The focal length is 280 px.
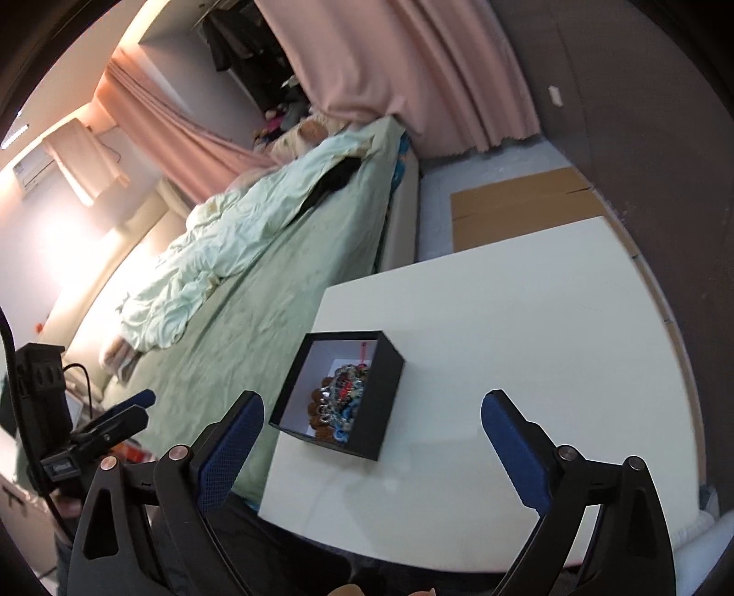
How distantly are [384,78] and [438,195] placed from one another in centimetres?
74.9

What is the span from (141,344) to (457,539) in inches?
54.50

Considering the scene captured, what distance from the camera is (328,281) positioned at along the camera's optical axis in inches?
20.21

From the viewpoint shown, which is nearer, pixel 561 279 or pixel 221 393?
pixel 561 279

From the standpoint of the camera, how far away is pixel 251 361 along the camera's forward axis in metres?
0.459

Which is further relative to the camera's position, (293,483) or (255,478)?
(255,478)

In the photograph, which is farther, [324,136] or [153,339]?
[324,136]

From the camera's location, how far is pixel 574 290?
0.792ft

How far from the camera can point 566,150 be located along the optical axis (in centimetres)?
96.6

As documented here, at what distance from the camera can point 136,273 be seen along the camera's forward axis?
161.1 cm

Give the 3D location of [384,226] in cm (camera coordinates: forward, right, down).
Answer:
(86.3, 4.1, -28.0)

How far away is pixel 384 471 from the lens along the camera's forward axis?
0.779 feet

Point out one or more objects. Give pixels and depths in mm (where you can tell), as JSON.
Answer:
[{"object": "thin red cord", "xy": [364, 350]}, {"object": "box", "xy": [372, 412], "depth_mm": 248}]

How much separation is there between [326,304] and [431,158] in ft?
5.187

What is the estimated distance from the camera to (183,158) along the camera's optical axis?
1.651 metres

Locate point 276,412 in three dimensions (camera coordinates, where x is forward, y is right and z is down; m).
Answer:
(0.275, -0.100, 0.102)

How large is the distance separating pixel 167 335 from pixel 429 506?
99.5 centimetres

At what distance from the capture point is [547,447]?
67 mm
